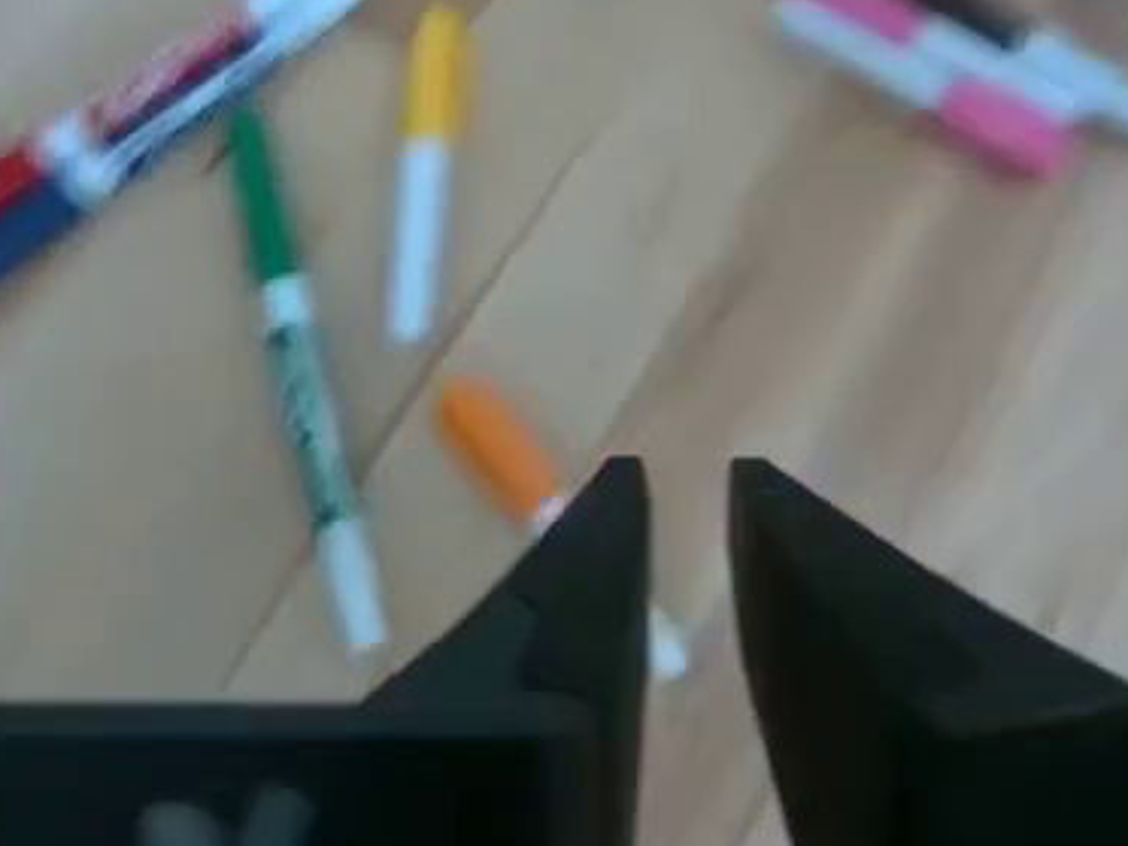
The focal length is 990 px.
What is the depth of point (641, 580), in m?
0.084
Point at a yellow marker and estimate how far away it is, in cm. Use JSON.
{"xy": [438, 77], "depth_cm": 25.0}
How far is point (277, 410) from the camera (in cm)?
24.0
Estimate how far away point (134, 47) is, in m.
0.254
